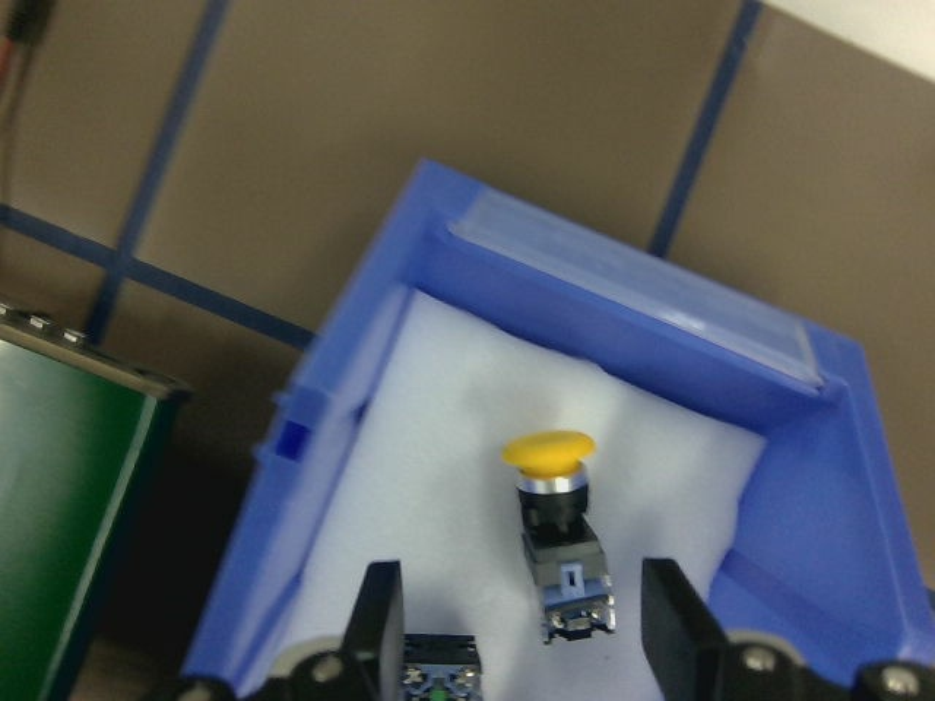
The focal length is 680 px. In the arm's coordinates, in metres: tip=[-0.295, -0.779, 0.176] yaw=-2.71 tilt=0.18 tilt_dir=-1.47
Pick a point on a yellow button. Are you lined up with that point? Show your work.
Yellow button: pixel (551, 508)
Where the gripper would land: (480, 499)
Gap right in the picture ~ 0.026 m
Gap up in the picture ~ 0.001 m
Picture right, in the arm's axes = (cos(yaw), sin(yaw)) = (cos(-2.71), sin(-2.71)) = (-0.908, -0.418)
Picture up, in the arm's axes = (-sin(yaw), cos(yaw)) = (0.418, -0.908)
Move = gap right * picture right + gap up * picture up = 0.026 * (-0.908, -0.418) + 0.001 * (0.418, -0.908) = (-0.023, -0.012) m
Goal = tip + move = (-0.295, -0.779) + (-0.023, -0.012) = (-0.318, -0.791) m
Distance to move = sqrt((-0.023)**2 + (-0.012)**2) = 0.026 m
Lined up (within 0.02 m)? 0.026 >= 0.02, so no
